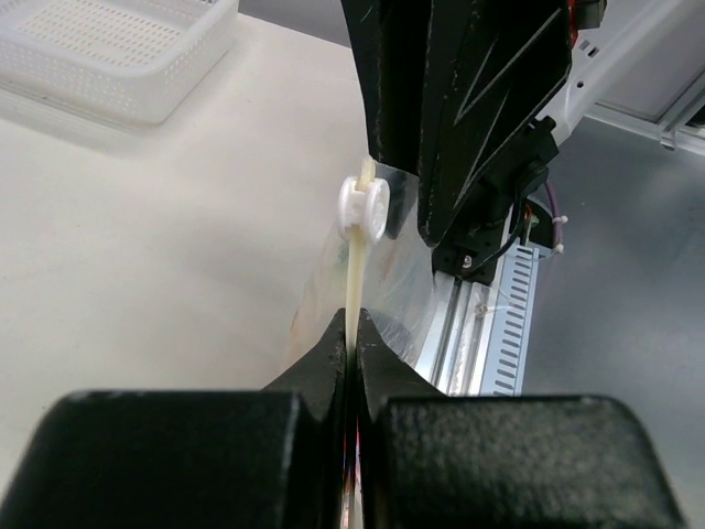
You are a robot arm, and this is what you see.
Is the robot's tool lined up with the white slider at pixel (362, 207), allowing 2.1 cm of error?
no
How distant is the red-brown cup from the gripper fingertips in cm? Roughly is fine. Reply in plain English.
I can't find the red-brown cup in this picture.
